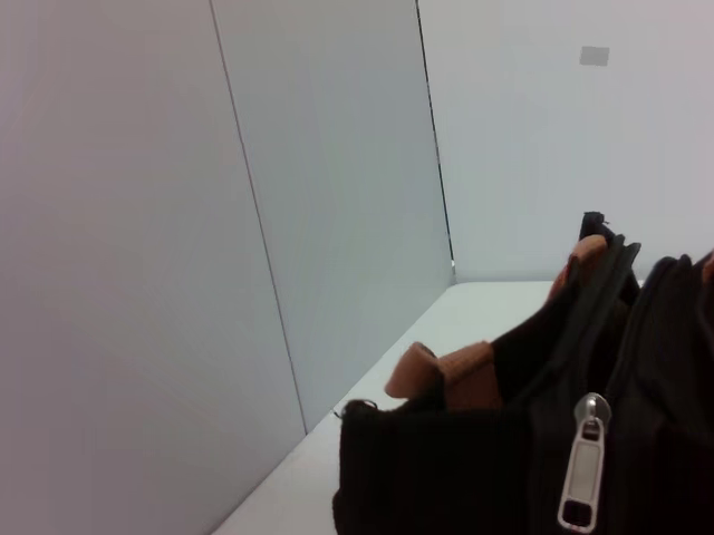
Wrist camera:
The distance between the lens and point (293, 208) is 0.584 m.
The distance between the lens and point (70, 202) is 0.385 m.
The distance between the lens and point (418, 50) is 0.829 m.
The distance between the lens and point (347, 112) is 0.670 m.
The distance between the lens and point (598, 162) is 0.810 m.
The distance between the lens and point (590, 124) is 0.799 m.
